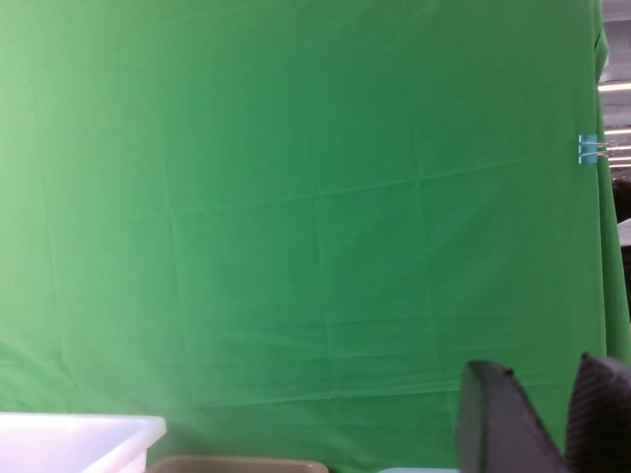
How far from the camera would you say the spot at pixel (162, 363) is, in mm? 792 mm
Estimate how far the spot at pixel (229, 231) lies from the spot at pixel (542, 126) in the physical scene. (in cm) 39.2 cm
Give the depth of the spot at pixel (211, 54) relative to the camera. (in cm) 74.9 cm
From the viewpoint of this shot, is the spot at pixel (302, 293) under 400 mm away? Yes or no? no
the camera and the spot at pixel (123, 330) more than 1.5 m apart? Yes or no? no
